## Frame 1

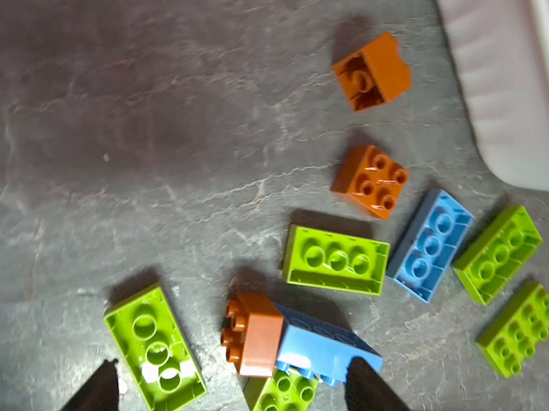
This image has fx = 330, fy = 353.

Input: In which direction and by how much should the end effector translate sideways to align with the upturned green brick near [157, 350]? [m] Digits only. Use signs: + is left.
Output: 0.04
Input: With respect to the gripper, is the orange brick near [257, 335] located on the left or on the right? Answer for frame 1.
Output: right
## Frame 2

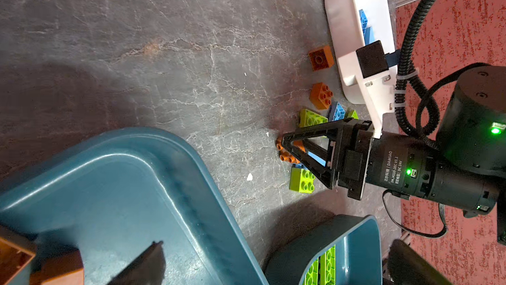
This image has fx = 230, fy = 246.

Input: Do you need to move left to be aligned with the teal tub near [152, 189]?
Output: Yes.
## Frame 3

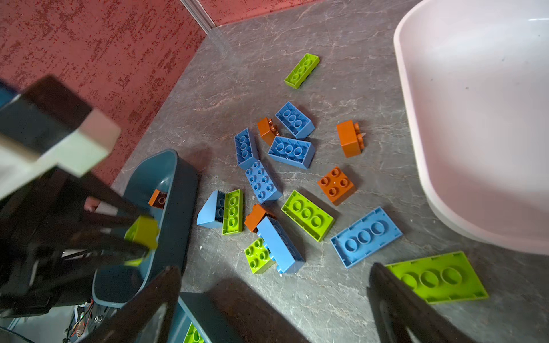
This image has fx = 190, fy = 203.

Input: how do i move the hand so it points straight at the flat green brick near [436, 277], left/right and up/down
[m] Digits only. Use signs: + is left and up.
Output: (-0.14, -0.06)
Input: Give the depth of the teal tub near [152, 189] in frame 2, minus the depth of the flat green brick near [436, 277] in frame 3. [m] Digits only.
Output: 0.04
